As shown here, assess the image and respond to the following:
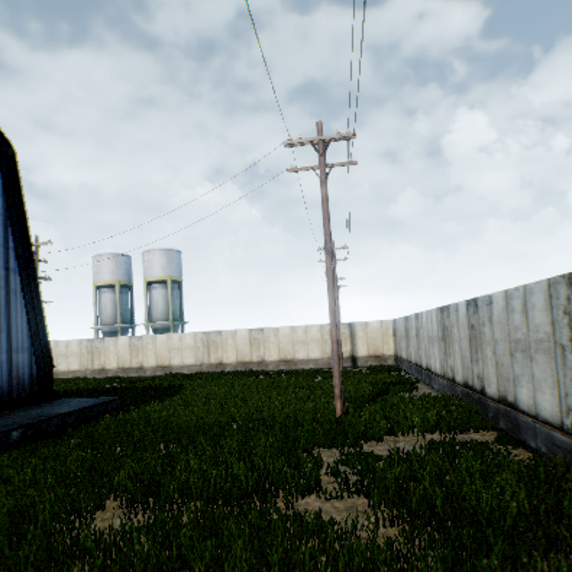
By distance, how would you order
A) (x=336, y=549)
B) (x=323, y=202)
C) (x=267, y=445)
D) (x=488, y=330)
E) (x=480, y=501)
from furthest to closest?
(x=323, y=202), (x=488, y=330), (x=267, y=445), (x=480, y=501), (x=336, y=549)

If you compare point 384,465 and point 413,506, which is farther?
point 384,465

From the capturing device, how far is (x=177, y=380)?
32.6m

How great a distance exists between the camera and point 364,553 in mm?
5474

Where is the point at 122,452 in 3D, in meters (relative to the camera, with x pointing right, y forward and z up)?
(-4.45, 12.07, -4.54)

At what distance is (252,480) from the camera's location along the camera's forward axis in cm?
825

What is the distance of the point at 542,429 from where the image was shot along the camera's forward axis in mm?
9869

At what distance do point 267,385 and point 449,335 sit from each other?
9537mm

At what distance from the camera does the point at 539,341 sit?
9.91m

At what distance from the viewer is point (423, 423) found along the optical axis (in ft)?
44.8

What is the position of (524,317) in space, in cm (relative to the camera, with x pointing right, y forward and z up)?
(527, 1061, -75)

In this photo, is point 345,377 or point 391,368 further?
point 391,368

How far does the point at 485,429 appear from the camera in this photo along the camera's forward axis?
12.9m

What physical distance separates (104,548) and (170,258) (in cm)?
4348

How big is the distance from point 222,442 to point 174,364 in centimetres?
2945

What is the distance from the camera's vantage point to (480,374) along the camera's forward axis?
1428cm

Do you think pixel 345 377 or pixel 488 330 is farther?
pixel 345 377

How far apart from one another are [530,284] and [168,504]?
27.8ft

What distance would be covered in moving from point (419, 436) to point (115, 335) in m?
41.2

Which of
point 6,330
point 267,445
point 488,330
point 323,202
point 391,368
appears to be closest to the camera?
point 267,445

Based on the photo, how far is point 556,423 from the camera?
9.27 m

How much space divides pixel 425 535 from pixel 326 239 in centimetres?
1002

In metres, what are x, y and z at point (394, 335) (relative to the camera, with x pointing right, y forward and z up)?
(8.44, 36.84, -3.99)
